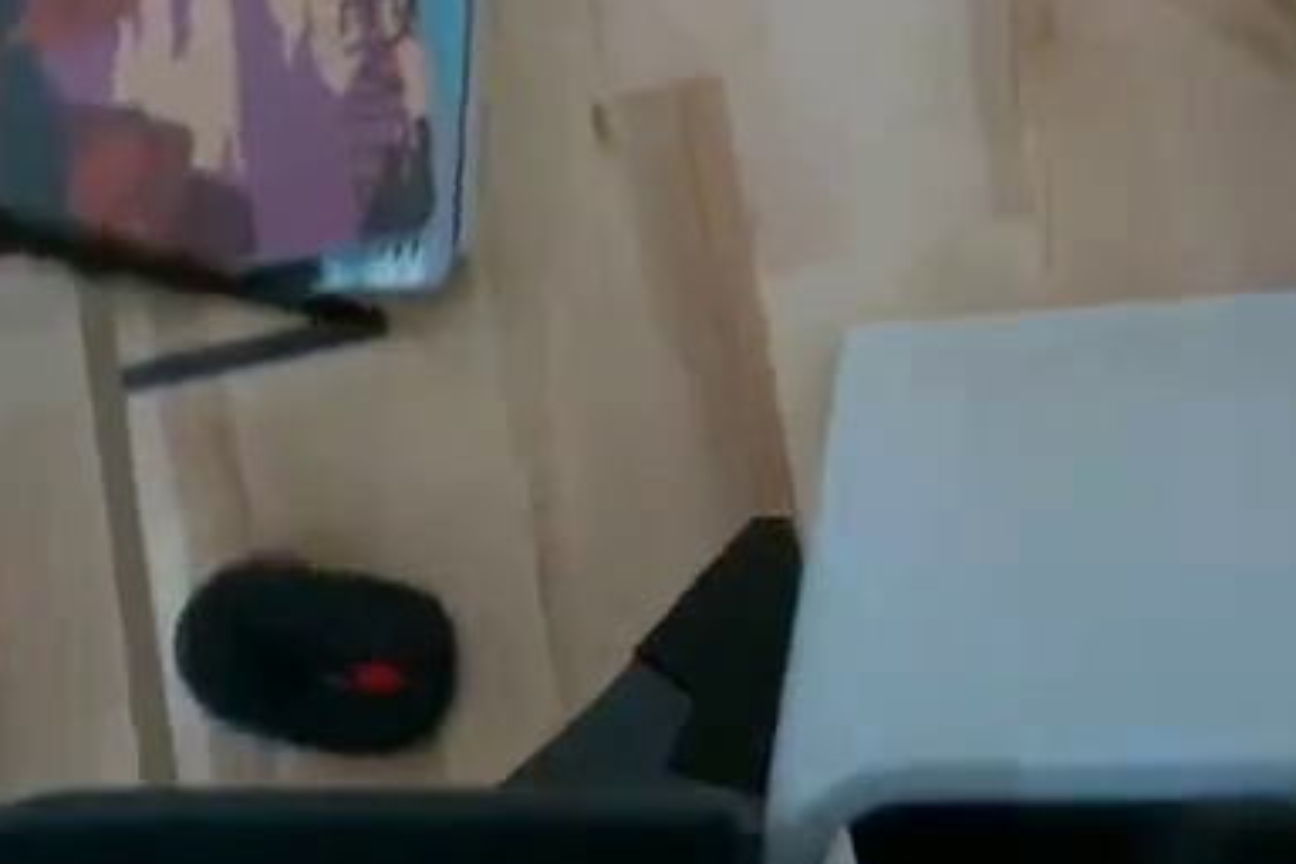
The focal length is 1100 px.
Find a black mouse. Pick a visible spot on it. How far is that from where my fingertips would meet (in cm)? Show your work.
Where the fingertips would meet: pixel (806, 563), depth ≈ 11.0 cm
Black mouse: pixel (308, 663), depth ≈ 36.0 cm
Ahead = object depth - fingertip depth = 36.0 - 11.0 = 25.0 cm
Right of the fingertips ≈ -14.1 cm
Down from the fingertips ≈ 7.7 cm
Straight-line distance = √(ahead² + right² + down²) = √(25.0² + (-14.1)² + 7.7²) = 29.7 cm
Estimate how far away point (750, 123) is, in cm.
36.7
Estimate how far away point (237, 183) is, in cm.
37.0
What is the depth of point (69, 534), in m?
0.24
